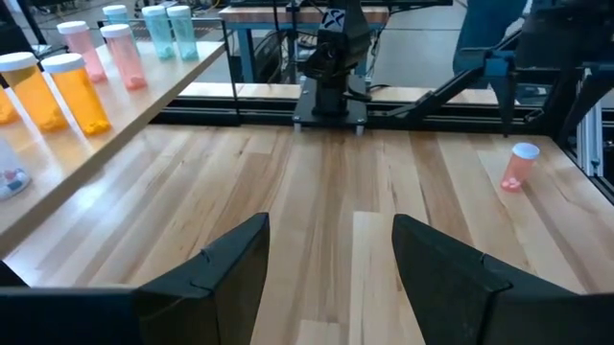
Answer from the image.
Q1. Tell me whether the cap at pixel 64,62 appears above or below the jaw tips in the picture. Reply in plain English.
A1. The cap at pixel 64,62 appears above the jaw tips in the picture.

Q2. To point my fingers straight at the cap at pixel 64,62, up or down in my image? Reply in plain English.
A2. Up, as the camera sees it.

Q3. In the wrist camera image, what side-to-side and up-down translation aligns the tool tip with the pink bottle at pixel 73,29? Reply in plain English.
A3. Needs 266 mm to the left and 91 mm up to point at the pink bottle at pixel 73,29.

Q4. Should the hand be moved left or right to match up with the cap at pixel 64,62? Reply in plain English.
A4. Left, no doubt.

